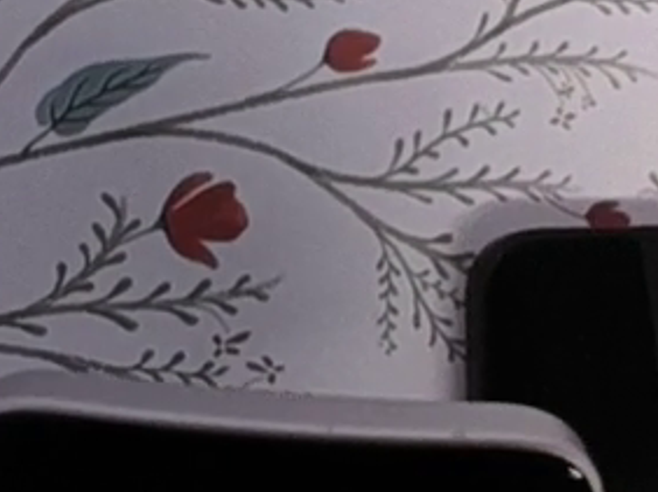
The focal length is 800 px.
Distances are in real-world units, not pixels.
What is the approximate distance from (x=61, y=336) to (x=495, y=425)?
85 millimetres

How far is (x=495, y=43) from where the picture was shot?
15.1 centimetres

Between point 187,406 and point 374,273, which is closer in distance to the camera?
point 187,406

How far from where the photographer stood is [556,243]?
14.4 centimetres

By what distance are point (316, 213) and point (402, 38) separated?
0.038 metres

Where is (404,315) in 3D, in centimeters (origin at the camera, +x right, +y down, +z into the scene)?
(1.4, 1.3, 14.6)

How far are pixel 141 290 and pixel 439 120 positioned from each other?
2.50 inches

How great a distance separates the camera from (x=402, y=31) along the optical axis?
14.8cm

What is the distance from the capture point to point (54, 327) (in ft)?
0.437

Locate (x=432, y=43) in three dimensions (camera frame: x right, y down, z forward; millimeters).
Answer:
(20, -39, 149)

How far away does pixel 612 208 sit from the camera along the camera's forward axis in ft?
0.508

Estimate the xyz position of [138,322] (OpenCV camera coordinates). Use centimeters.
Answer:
(-3.3, 1.4, 13.6)

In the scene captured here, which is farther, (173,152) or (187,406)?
(173,152)

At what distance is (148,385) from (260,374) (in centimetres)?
6.4

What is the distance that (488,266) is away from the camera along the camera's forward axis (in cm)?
14.2

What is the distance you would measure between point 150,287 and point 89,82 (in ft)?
0.126

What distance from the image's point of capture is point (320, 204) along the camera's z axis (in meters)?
0.143

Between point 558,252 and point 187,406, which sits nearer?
point 187,406

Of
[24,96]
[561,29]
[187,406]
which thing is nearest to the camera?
[187,406]

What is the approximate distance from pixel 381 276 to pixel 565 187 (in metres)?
0.042

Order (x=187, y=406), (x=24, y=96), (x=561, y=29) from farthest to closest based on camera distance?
(x=561, y=29), (x=24, y=96), (x=187, y=406)

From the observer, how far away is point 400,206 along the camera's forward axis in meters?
0.146

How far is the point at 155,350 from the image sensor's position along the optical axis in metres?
0.137
